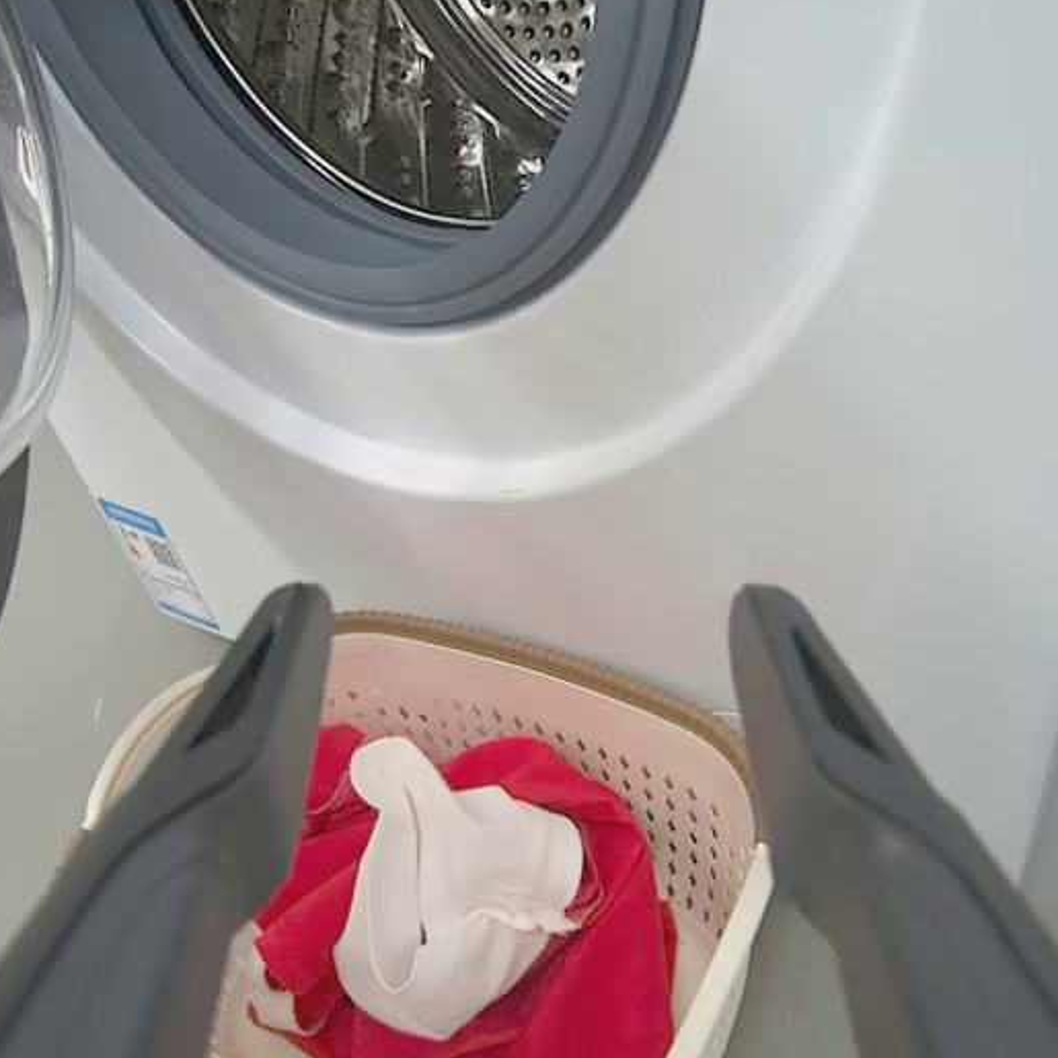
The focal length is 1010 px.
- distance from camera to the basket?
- 497 millimeters.
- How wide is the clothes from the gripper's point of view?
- 94 millimeters.
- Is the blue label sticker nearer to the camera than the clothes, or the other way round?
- The clothes.
